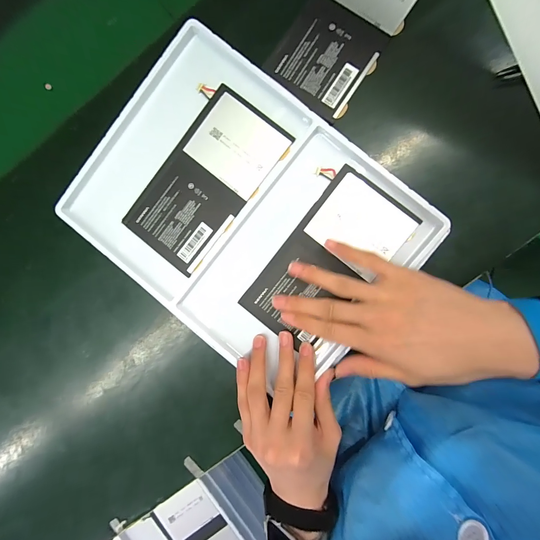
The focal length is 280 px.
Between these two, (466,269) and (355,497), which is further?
(466,269)

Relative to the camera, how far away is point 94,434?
11.84 inches

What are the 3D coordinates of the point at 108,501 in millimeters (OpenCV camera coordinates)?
(-173, 249, 303)

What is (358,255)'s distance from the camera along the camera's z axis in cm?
25.0

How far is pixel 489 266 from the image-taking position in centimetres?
27.2

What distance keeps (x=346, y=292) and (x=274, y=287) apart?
0.071 meters

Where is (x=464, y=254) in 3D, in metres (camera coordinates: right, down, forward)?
(0.189, -0.015, 0.274)

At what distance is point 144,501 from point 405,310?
332mm

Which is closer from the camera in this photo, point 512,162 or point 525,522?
point 525,522

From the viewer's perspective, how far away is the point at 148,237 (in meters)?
0.289

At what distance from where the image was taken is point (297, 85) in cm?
27.8

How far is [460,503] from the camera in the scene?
186mm

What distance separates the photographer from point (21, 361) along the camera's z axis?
318 millimetres

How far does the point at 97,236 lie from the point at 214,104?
17.8 cm

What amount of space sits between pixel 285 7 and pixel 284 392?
37.4 centimetres

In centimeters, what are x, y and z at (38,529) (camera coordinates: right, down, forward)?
(-26.3, 29.5, 32.1)

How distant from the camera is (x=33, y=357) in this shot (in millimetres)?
315

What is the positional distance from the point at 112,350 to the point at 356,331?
0.844 feet

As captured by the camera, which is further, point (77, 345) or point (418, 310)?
point (77, 345)

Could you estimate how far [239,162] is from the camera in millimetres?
279

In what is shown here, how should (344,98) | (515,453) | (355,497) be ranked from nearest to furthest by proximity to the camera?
(515,453)
(355,497)
(344,98)

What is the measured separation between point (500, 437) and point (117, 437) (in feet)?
1.140

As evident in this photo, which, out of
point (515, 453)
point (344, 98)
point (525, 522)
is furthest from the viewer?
point (344, 98)
